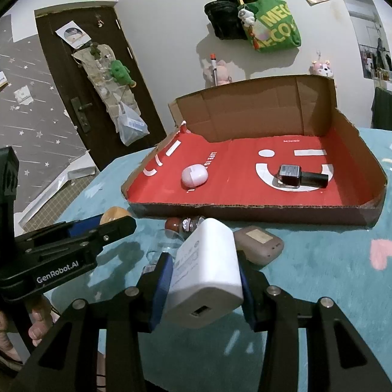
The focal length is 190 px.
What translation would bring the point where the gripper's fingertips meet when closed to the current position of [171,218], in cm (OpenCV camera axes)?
(-3.8, -1.5, 12.0)

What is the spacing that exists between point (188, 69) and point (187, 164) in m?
1.24

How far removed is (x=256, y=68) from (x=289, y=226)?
1280mm

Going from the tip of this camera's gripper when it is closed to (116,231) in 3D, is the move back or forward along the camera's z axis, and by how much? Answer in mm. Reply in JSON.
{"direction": "forward", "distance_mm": 26}

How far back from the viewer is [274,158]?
0.32m

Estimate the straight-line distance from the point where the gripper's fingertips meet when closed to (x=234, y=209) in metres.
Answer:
0.09

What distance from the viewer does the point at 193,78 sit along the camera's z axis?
1.25 m

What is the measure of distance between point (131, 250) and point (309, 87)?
0.44 meters

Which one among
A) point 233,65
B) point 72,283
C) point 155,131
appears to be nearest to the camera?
point 72,283

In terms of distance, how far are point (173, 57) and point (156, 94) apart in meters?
0.39

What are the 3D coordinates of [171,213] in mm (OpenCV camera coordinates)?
(-34, 25, 263)

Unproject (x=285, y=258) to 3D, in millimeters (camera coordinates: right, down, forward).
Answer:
(93, 64, 169)

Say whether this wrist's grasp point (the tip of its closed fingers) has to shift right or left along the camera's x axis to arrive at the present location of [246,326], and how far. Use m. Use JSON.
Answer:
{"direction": "right", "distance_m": 0.040}

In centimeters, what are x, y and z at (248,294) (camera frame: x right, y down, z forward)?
(2.4, 4.5, 7.5)

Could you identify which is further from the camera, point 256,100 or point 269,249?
point 256,100

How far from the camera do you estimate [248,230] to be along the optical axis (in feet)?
0.61

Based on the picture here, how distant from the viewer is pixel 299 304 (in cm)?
6.3

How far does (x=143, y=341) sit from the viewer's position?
0.463 ft

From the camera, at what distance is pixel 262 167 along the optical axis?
0.990ft

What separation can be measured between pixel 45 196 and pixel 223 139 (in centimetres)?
92.7

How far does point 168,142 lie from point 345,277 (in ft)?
1.27

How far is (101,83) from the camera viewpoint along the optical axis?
99.7cm

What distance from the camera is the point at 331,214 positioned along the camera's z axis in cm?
15.4

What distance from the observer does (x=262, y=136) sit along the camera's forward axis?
390 mm

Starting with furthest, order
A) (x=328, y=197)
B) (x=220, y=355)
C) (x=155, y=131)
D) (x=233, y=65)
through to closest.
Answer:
(x=155, y=131)
(x=233, y=65)
(x=328, y=197)
(x=220, y=355)

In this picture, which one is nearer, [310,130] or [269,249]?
[269,249]

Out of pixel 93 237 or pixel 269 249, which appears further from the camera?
pixel 269 249
